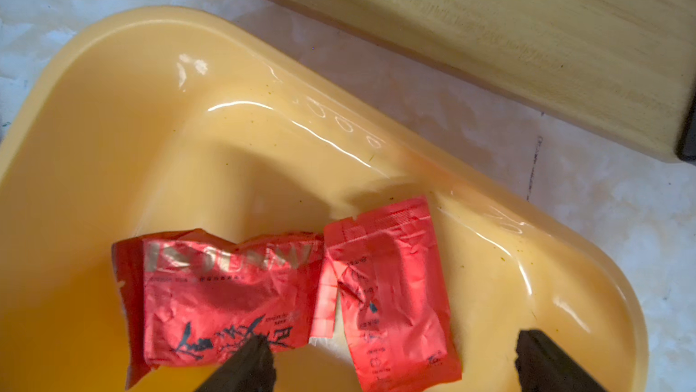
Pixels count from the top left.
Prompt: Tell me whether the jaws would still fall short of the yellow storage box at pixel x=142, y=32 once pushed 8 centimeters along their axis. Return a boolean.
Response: false

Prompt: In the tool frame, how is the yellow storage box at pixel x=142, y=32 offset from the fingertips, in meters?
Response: left: 0.091 meters / up: 0.084 meters / forward: 0.058 meters

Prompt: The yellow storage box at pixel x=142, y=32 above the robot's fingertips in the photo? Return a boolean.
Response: true

